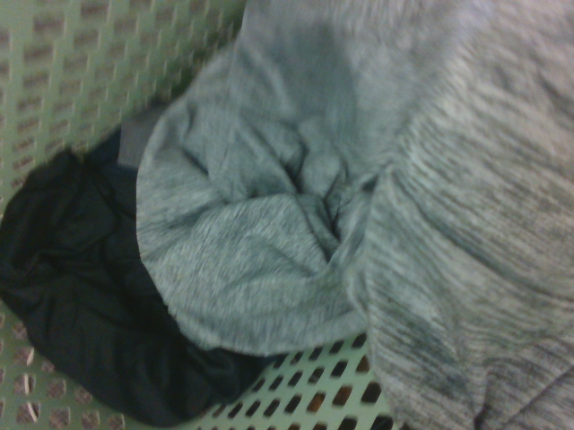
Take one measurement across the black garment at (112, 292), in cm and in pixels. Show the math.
Actual size ≈ 34.1 cm
Endpoints: (29, 176), (198, 413)
Size in the image = sqrt((198 - 29)^2 + (413 - 176)^2) = 291 px
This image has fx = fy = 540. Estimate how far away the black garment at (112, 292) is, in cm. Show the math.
Distance = focal length * actual size / size in the image = 540 * 34.1 / 291 = 63.3 cm
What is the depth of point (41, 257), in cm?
63.2
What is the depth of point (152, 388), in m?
0.632
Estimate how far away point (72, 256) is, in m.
0.648
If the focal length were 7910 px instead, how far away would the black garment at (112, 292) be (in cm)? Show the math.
Distance = focal length * actual size / size in the image = 7910 * 34.1 / 291 = 926.9 cm
